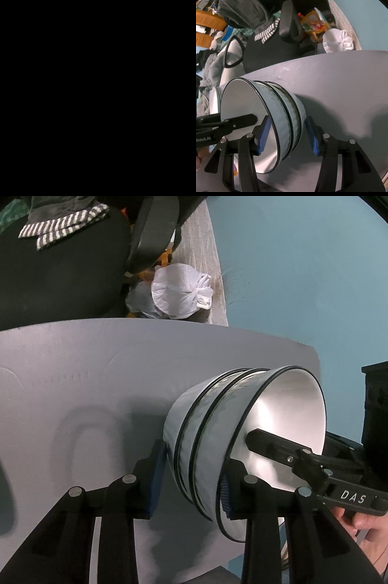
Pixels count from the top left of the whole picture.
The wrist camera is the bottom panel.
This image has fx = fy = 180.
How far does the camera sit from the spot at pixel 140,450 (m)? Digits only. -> 0.146
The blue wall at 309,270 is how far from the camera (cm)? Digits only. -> 26.8
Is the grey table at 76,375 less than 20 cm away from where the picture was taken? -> yes
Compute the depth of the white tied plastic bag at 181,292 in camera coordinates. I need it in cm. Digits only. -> 51.2
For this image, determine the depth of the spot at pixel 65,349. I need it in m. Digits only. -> 0.112
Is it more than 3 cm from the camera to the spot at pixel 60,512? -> yes
